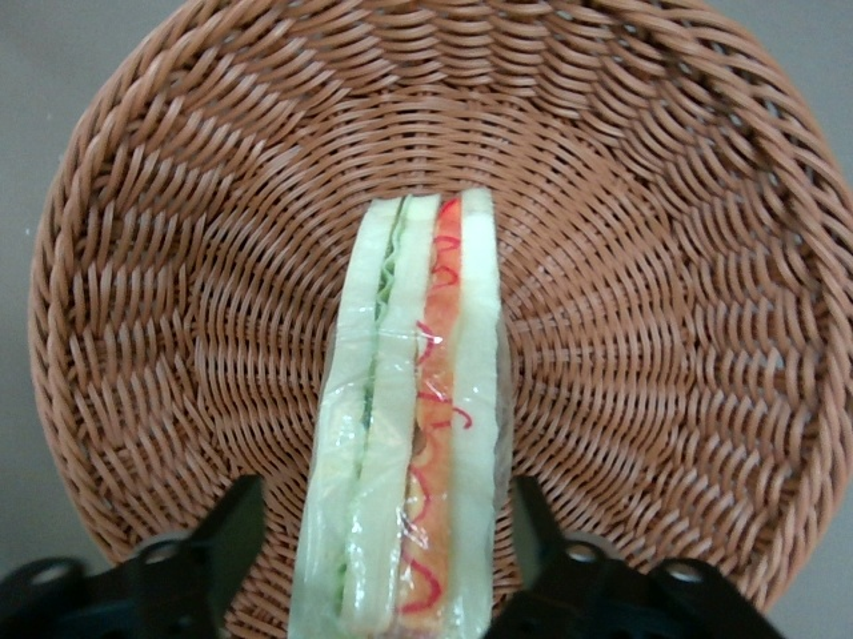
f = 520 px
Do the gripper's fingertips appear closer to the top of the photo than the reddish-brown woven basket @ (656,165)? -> No.
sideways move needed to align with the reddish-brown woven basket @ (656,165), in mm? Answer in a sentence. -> Seen from the wrist camera, the reddish-brown woven basket @ (656,165) is offset from the fingertips by 97 mm right.
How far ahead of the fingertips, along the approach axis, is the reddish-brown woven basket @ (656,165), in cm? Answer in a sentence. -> Along the gripper's pointing direction, the reddish-brown woven basket @ (656,165) lies ahead of the fingertips by 4.6 cm.
